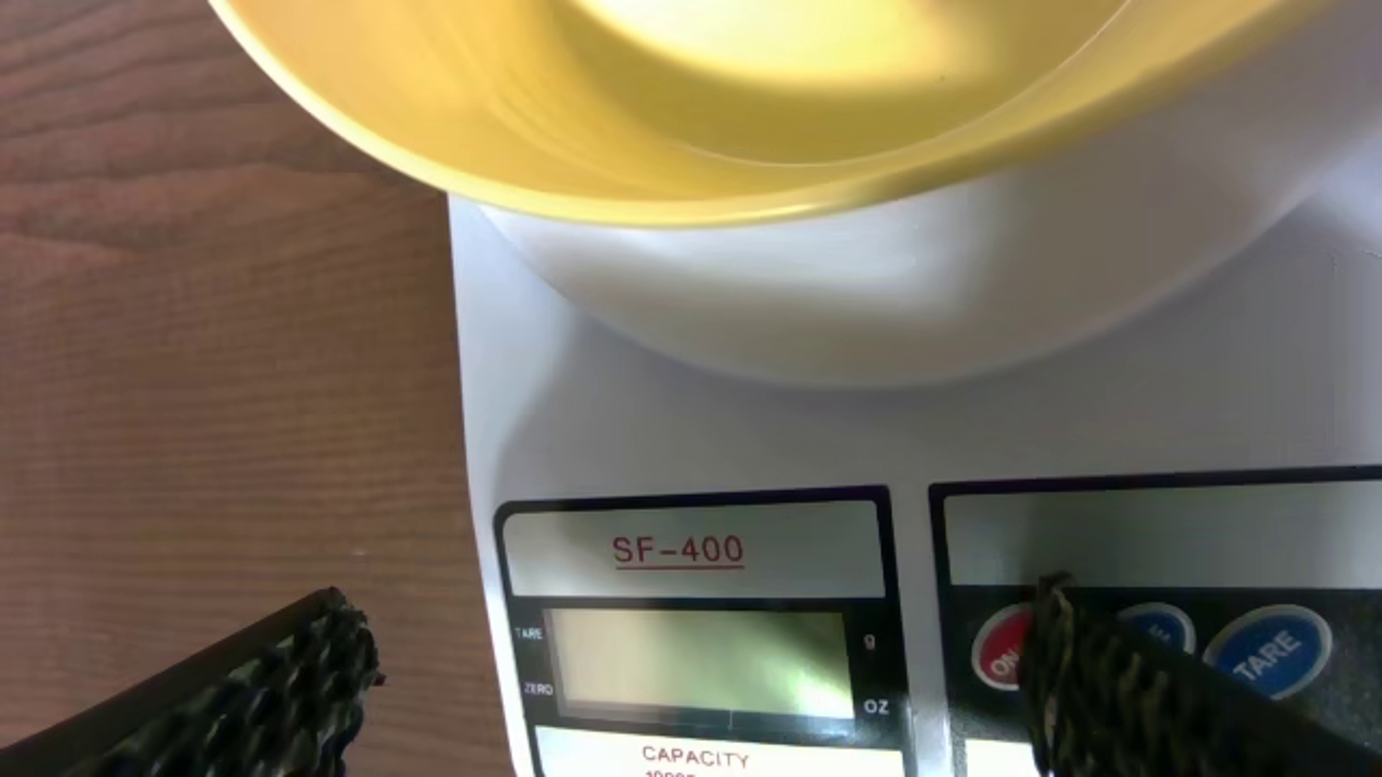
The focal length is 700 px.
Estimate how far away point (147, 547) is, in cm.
18.3
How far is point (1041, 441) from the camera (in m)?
0.095
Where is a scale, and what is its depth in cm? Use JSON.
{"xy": [765, 549], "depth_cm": 10.9}
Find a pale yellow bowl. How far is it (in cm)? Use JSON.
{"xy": [607, 111], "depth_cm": 9.5}
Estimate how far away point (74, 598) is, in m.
0.192
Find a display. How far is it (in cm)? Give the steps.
Position in the image: (644, 661)
Edge pixels: (700, 611), (700, 709)
Size in the image = 709 - 611 = 98 px
Physical size: about 1.7 cm
Distance = focal length * physical size / size in the image = 700 * 1.7 / 98 = 12.1 cm
